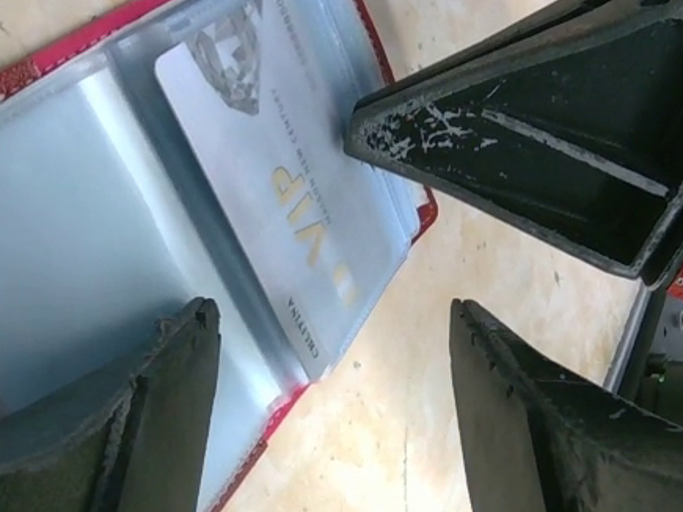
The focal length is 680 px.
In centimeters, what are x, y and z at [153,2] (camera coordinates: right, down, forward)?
(-4.1, -5.6, 14.6)

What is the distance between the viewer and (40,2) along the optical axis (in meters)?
0.128

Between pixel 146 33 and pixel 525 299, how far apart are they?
20.9 centimetres

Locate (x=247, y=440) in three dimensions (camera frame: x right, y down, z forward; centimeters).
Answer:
(-2.3, 4.5, 16.6)

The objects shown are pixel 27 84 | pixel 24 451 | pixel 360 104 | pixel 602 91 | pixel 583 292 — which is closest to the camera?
pixel 24 451

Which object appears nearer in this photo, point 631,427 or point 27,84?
point 631,427

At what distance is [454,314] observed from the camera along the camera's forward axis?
144 mm

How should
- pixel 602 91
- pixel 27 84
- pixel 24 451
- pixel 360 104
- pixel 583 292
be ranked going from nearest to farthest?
pixel 24 451
pixel 27 84
pixel 602 91
pixel 360 104
pixel 583 292

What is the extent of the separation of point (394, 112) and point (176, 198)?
0.059m

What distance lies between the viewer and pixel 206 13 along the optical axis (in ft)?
0.492

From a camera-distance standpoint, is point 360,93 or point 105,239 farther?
point 360,93

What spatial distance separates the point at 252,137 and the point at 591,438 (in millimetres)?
105

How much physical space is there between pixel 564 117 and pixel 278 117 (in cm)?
6.9

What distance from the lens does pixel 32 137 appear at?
12.5 cm

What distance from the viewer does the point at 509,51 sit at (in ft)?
0.517

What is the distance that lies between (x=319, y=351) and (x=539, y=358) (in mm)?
77

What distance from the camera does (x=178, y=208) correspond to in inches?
5.94

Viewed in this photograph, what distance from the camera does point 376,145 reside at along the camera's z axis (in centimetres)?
17.6

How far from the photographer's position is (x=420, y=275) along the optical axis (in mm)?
233

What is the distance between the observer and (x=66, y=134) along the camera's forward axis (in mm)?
131

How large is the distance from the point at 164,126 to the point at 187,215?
2.1 centimetres

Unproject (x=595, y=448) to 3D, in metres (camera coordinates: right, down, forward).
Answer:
(0.027, 0.020, 0.073)

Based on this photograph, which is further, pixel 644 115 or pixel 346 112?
pixel 346 112
